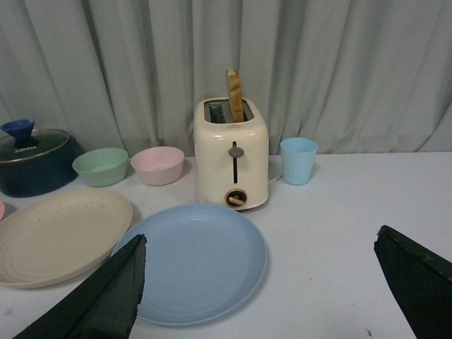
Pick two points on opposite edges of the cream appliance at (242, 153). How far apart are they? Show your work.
Actual span ~ 12.3 cm
Opposite edges: (195, 153), (268, 153)
Apparent span = 268 - 195 = 73 px
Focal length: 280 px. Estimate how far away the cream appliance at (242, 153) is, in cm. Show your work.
Distance from the camera = focal length * actual span / apparent span = 280 * 12.3 / 73 = 47.2 cm
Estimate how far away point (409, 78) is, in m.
0.596
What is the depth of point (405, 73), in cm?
58.8
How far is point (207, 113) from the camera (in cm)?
53.6
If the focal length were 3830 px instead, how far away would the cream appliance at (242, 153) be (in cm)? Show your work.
Distance from the camera = focal length * actual span / apparent span = 3830 * 12.3 / 73 = 645.3 cm
